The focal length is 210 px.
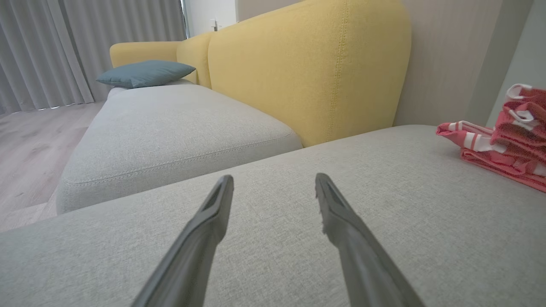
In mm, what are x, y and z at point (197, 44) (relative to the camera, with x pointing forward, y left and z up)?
(1451, 534, 839)

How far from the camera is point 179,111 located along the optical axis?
2.086 feet

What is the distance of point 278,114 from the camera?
2.343ft

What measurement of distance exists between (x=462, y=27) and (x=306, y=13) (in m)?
0.39

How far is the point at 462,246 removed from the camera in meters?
0.17

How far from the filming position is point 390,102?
2.024 feet

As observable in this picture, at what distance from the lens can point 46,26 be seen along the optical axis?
2.24 metres

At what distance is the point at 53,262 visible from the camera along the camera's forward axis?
6.45 inches

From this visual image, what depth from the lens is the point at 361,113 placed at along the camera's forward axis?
1.862 feet

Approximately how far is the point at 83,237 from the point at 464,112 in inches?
31.54

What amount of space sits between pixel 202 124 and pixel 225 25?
1.61 m

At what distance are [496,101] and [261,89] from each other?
70.8cm

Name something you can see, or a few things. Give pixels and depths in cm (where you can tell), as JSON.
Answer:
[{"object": "garment", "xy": [507, 136]}, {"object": "yellow backrest", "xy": [307, 64], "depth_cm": 55.2}]

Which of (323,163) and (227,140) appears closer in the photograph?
(323,163)

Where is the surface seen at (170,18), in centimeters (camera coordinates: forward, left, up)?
(286.9, 145.1, 204.4)

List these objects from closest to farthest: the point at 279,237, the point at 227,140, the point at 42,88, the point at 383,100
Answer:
the point at 279,237
the point at 227,140
the point at 383,100
the point at 42,88

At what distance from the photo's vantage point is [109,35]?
2600mm

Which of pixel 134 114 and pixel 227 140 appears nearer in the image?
pixel 227 140
